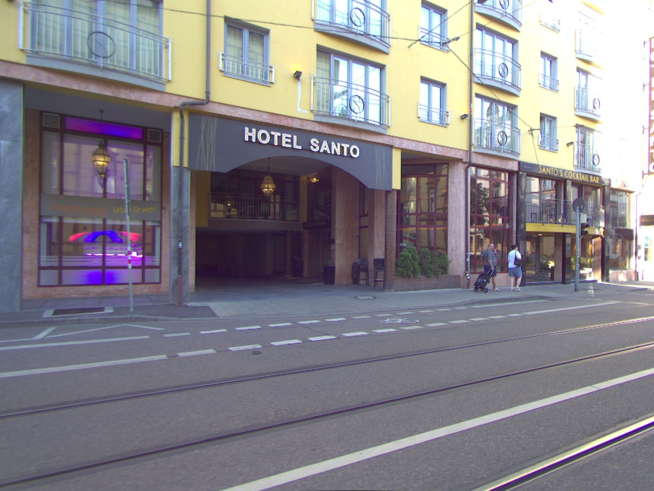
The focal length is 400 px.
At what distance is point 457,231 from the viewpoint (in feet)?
51.4

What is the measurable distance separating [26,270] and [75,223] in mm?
1723

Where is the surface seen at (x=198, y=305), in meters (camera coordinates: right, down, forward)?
(-3.54, 1.59, 11.40)

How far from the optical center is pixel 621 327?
8171 mm

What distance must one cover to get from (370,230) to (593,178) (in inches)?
494

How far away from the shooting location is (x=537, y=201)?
18.3 metres

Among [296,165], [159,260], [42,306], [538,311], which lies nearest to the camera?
[538,311]

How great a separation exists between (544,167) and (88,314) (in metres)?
18.2

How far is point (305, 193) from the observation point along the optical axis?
20.2 metres

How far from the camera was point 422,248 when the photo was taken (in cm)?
1612

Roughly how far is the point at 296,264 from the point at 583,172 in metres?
15.1

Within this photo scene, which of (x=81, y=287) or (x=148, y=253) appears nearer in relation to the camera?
(x=81, y=287)

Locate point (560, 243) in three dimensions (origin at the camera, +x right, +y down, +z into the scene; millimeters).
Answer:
(11422, -86, 18928)

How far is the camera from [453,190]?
51.6ft

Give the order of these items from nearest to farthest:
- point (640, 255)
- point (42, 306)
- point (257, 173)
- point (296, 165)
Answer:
point (42, 306) → point (296, 165) → point (257, 173) → point (640, 255)

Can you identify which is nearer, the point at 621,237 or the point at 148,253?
the point at 148,253

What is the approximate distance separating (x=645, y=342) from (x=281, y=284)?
44.6 feet

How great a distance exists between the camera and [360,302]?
12240 millimetres

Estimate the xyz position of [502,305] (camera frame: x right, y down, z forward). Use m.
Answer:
(5.46, 1.80, 12.11)

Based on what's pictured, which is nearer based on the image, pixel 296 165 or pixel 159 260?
pixel 159 260

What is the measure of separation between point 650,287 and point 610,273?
319cm

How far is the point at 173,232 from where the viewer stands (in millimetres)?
10889

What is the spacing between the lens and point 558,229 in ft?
58.7
